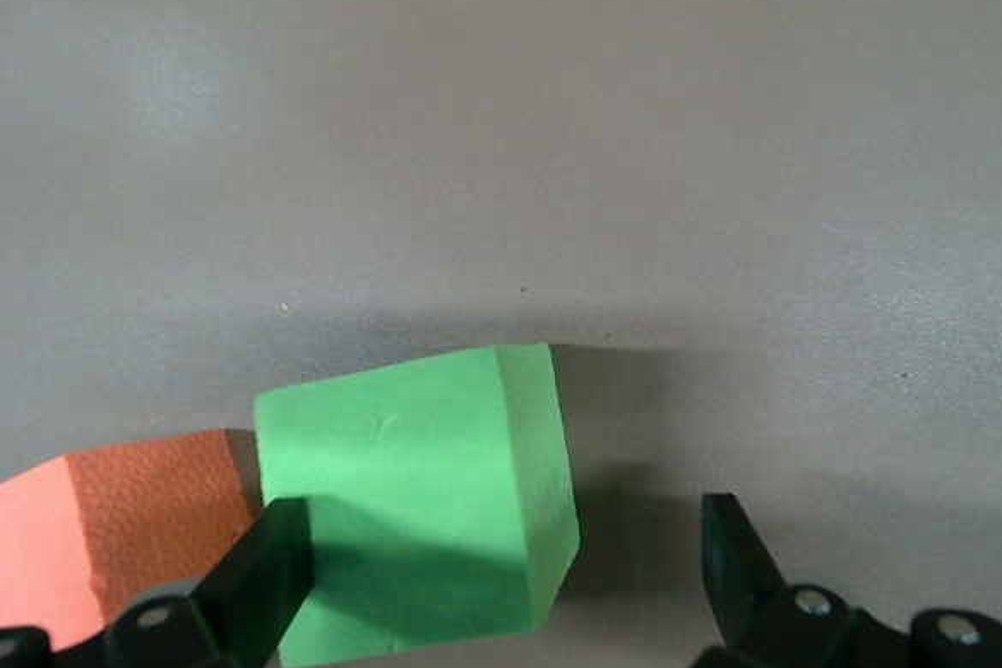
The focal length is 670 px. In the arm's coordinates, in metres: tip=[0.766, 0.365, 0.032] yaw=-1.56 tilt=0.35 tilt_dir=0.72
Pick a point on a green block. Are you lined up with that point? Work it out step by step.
Green block: at (420, 502)
Going straight down, the gripper lands at: (508, 506)
Offset right in the image ≈ -0.011 m
Offset up in the image ≈ 0.006 m
Image right, in the arm's axes = (cos(yaw), sin(yaw)) = (cos(-1.56), sin(-1.56)) = (0.011, -1.000)
Image up, in the arm's axes = (-sin(yaw), cos(yaw)) = (1.000, 0.011)
Move = offset right * image right + offset up * image up = -0.011 * (0.011, -1.000) + 0.006 * (1.000, 0.011) = (0.006, 0.011) m
Goal = tip + move = (0.766, 0.365) + (0.006, 0.011) = (0.772, 0.376) m
Length of the move = sqrt(0.006^2 + 0.011^2) = 0.013 m
Lined up (within 0.02 m)? 0.013 < 0.02, so yes
